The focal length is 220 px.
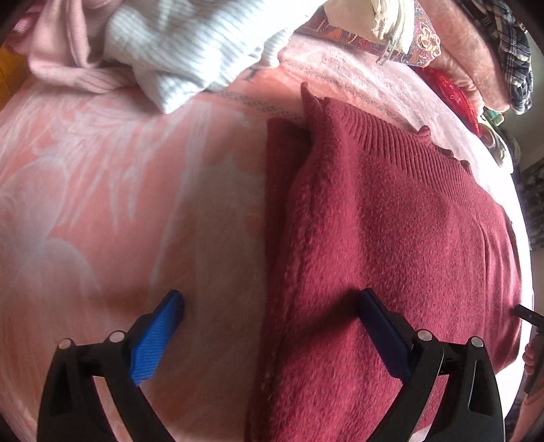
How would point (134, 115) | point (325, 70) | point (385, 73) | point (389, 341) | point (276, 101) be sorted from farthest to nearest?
point (385, 73)
point (325, 70)
point (276, 101)
point (134, 115)
point (389, 341)

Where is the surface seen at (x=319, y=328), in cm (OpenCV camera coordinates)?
(2.3, 5.2, 9.4)

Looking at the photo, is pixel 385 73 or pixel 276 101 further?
pixel 385 73

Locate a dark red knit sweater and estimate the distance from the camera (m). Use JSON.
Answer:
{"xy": [394, 235], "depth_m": 0.126}

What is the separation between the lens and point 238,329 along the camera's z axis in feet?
0.359

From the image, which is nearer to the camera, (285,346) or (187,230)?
(285,346)

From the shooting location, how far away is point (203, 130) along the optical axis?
0.153 meters

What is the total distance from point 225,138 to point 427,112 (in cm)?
37.3

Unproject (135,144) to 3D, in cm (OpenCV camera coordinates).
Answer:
(-10.4, -6.0, 13.6)

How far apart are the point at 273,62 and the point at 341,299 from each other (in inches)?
9.18

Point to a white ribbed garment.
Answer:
[200,41]

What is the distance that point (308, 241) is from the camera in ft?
0.344

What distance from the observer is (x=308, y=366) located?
8.5 cm

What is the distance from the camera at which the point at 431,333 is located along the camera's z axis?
0.203 ft

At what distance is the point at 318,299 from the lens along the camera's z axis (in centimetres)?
9.8

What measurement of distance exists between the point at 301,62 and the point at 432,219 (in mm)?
233

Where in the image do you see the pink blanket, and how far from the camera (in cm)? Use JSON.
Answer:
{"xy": [112, 200], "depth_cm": 11.8}

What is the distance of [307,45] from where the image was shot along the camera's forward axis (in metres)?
0.249

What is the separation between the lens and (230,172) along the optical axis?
145mm

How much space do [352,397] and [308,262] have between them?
3.31 inches
